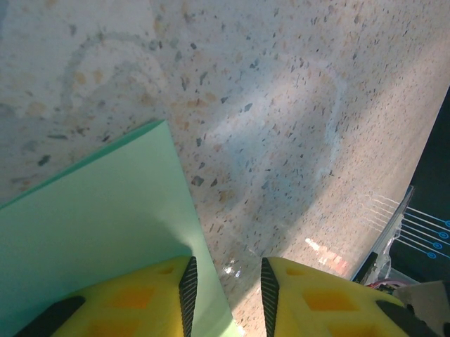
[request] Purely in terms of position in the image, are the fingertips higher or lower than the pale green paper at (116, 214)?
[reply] lower
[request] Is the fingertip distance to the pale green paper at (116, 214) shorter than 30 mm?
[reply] nope
